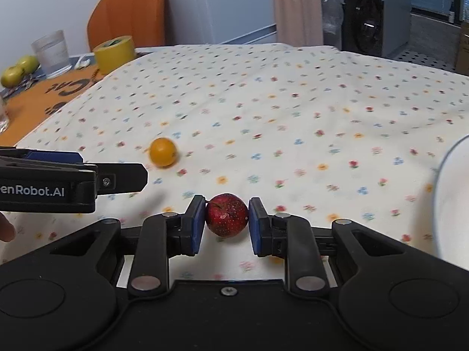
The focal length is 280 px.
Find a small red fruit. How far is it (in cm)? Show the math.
Position in the image: (226, 214)
Edge pixels: (227, 193), (227, 237)
Size in the image = 237 - 193 = 44 px
True size ≈ 2.2 cm
Distance from the camera = focal length * true size / size in the image = 280 * 2.2 / 44 = 14.0 cm
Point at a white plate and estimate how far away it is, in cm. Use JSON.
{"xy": [454, 188], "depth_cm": 13.6}
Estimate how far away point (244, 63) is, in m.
0.410
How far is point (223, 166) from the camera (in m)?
0.231
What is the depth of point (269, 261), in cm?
15.7
